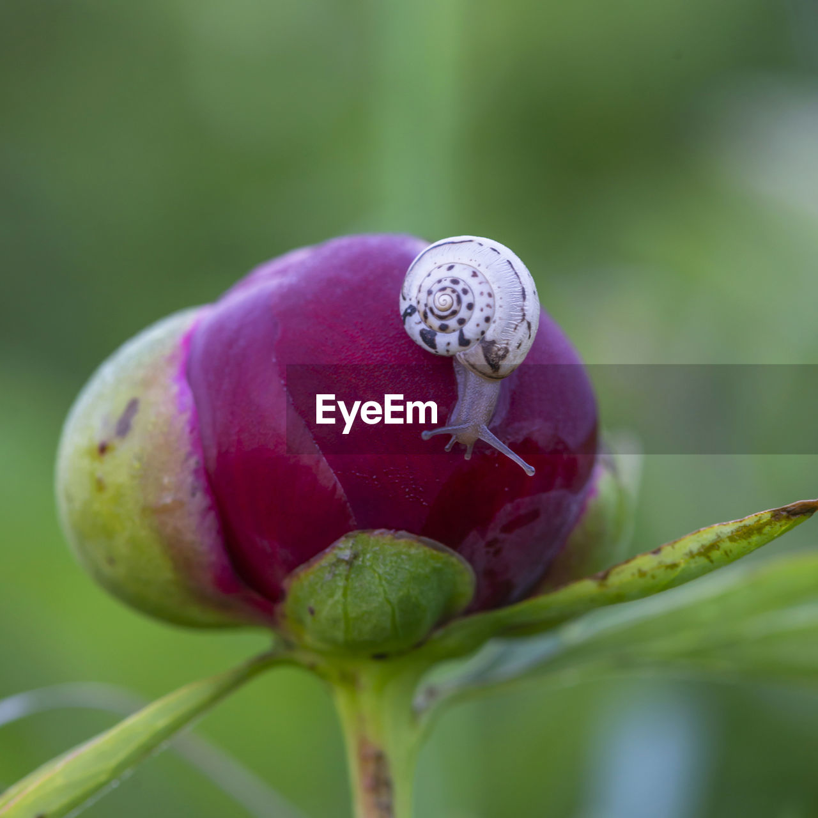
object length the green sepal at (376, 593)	1.2cm
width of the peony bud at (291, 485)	3.3cm
